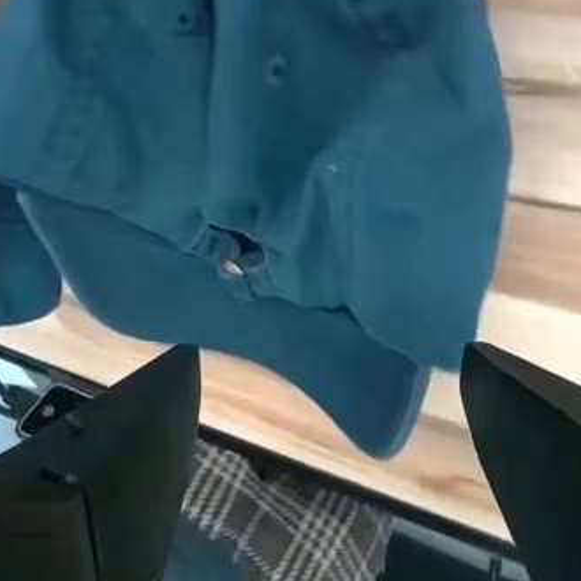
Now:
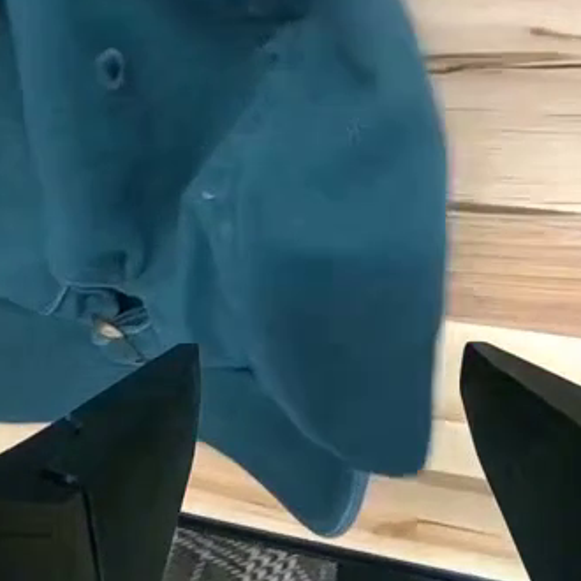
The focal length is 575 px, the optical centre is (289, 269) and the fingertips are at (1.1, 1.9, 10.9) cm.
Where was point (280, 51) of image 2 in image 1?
[398, 69]
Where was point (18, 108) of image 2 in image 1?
[203, 91]
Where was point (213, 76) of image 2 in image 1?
[347, 81]
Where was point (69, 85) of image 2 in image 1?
[248, 79]
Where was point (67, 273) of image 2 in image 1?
[214, 216]
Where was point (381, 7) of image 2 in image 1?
[477, 45]
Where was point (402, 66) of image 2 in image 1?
[486, 89]
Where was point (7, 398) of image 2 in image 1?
[141, 317]
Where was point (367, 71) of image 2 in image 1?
[460, 90]
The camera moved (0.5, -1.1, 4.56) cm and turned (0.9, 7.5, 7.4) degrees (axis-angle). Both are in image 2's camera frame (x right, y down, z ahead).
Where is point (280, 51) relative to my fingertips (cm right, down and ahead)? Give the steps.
In image 1: (398, 69)
Lens distortion: small
Corrected for the turn = (398, 69) rotated by (-0.9, -7.5, -7.4) degrees = (296, 74)
Parallax in y = 74 - 51 = 23 px
Pixels from centre = 74 - 269 = -195 px
Depth = (focal length × move down - pixels from centre × move ahead) / parallax = (575 × (-1.1) - (-195) × 4.56) / 23 = (-632.5 - (-889.2)) / 23 = 256.7 / 23 = 11.2 cm
Right of the camera = (x - centre x) × depth / focal length = (280 - 289) × 11.2 / 575 = -0.2 cm
Down from the camera = (y - centre y) × depth / focal length = (51 - 269) × 11.2 / 575 = -4.2 cm
From the fingertips = (right, down, depth) - fingertips = (-0.2, -4.2, 11.2) - (1.1, 1.9, 10.9) = (-1.3, -6.1, 0.3) cm
Would the fingertips close on that exact spot? no
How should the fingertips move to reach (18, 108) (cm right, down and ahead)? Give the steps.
In image 1: (203, 91)
Lens distortion: small
Corrected for the turn = (203, 91) rotated by (-0.9, -7.5, -7.4) degrees = (102, 113)
Parallax in x = 102 - 18 = 84 px
Pixels from centre = 102 - 289 = -187 px
Depth = (focal length × move right - pixels from centre × move ahead) / parallax = (575 × 0.5 - (-187) × 4.56) / 84 = (287.5 - (-852.72)) / 84 = 1140.22 / 84 = 13.6 cm
Right of the camera = (x - centre x) × depth / focal length = (18 - 289) × 13.6 / 575 = -6.4 cm
Down from the camera = (y - centre y) × depth / focal length = (108 - 269) × 13.6 / 575 = -3.8 cm
From the fingertips = (right, down, depth) - fingertips = (-6.4, -3.8, 13.6) - (1.1, 1.9, 10.9) = (-7.5, -5.7, 2.7) cm
Would the fingertips close on that exact spot? no
